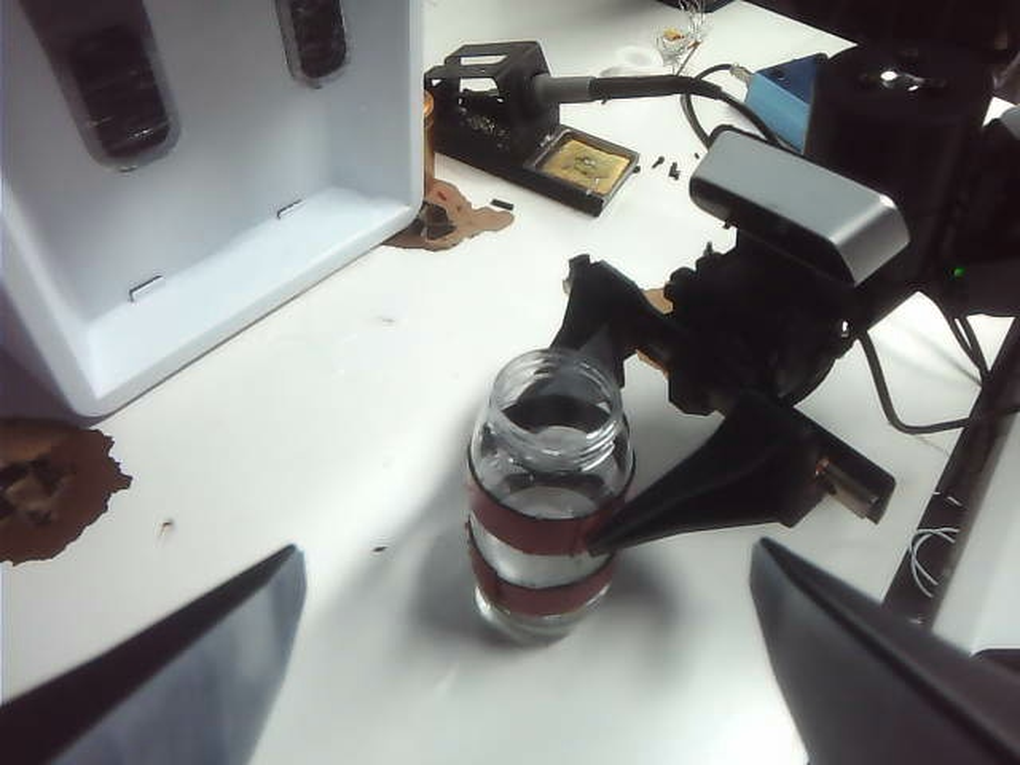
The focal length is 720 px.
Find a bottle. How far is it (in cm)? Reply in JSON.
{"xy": [550, 458], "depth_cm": 23.4}
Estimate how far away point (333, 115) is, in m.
0.434
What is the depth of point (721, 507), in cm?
25.5
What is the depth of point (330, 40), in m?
0.358
